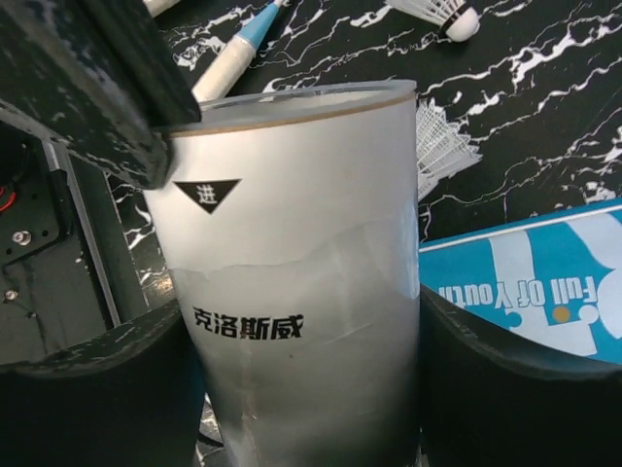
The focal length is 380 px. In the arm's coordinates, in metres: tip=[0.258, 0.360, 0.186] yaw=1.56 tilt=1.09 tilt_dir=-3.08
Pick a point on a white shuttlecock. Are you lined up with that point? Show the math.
White shuttlecock: at (457, 18)
Going straight down, the gripper lands at: (310, 287)
Gap right in the picture ~ 0.105 m
Gap up in the picture ~ 0.233 m
Picture right, in the arm's axes = (cos(yaw), sin(yaw)) = (cos(1.56), sin(1.56)) = (0.011, 1.000)
Picture up, in the arm's axes = (-sin(yaw), cos(yaw)) = (-1.000, 0.011)
Move = gap right * picture right + gap up * picture up = 0.105 * (0.011, 1.000) + 0.233 * (-1.000, 0.011) = (-0.232, 0.108) m
Goal = tip + move = (0.258, 0.360) + (-0.232, 0.108) = (0.026, 0.468) m
Length of the move = sqrt((-0.232)**2 + 0.108**2) = 0.256 m
Lined up (within 0.02 m)? 0.256 >= 0.02, so no
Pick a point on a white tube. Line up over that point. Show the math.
White tube: at (231, 62)
Going straight down, the gripper lands at: (310, 287)
Gap right in the picture ~ -0.091 m
Gap up in the picture ~ 0.215 m
Picture right, in the arm's axes = (cos(yaw), sin(yaw)) = (cos(1.56), sin(1.56)) = (0.011, 1.000)
Picture up, in the arm's axes = (-sin(yaw), cos(yaw)) = (-1.000, 0.011)
Move = gap right * picture right + gap up * picture up = -0.091 * (0.011, 1.000) + 0.215 * (-1.000, 0.011) = (-0.216, -0.089) m
Goal = tip + move = (0.258, 0.360) + (-0.216, -0.089) = (0.042, 0.271) m
Length of the move = sqrt((-0.216)**2 + (-0.089)**2) = 0.234 m
Lined up already (within 0.02 m)? 0.234 >= 0.02, so no
